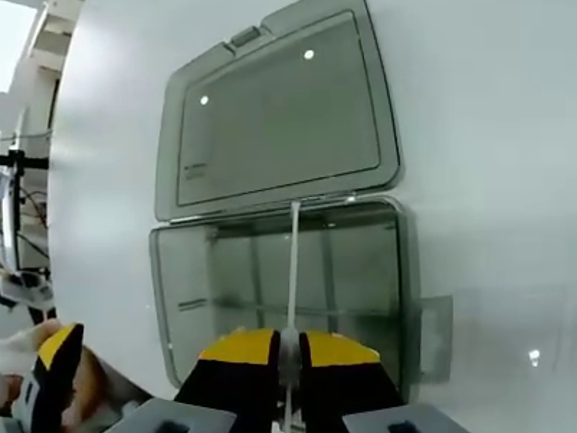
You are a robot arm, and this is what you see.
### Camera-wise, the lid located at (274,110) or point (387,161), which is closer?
Point (387,161).

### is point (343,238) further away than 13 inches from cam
Nope.

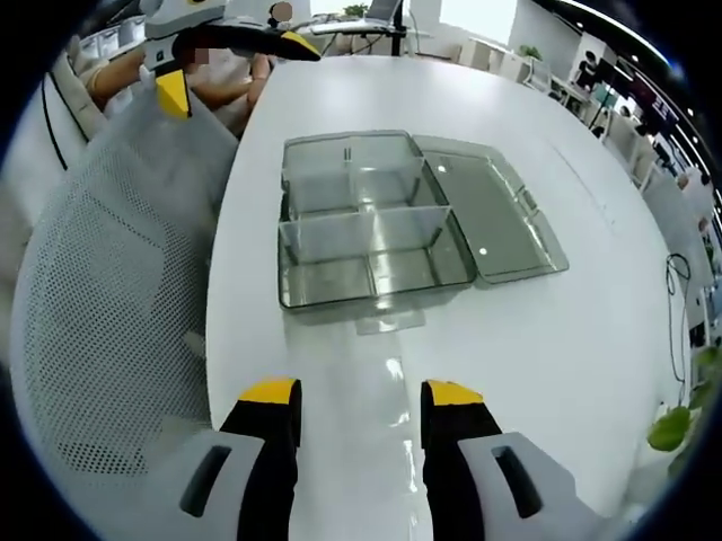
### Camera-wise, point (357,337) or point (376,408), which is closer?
Point (376,408).

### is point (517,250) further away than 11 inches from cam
Nope.

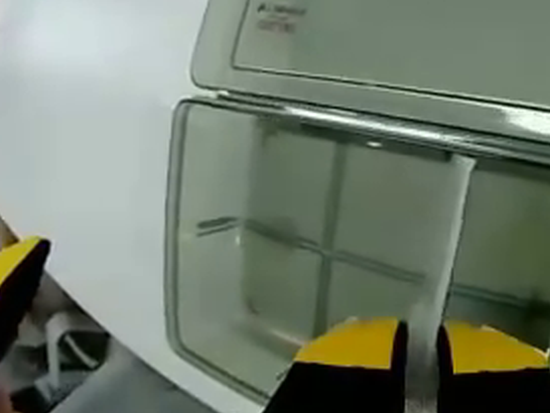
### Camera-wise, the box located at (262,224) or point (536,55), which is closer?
Point (536,55).

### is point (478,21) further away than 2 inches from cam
Yep.

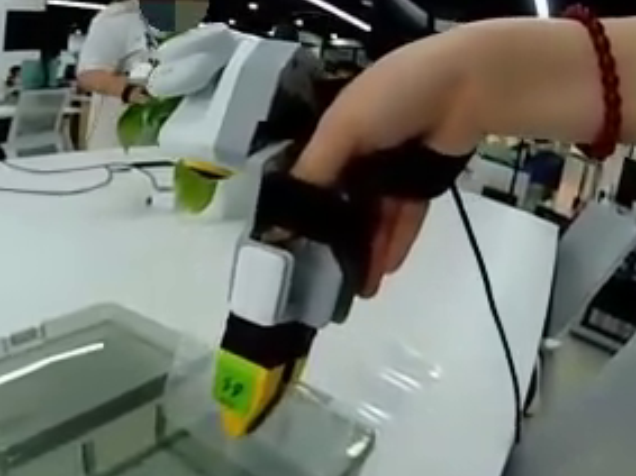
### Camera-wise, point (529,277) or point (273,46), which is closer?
Point (273,46).

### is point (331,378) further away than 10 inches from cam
Yep.

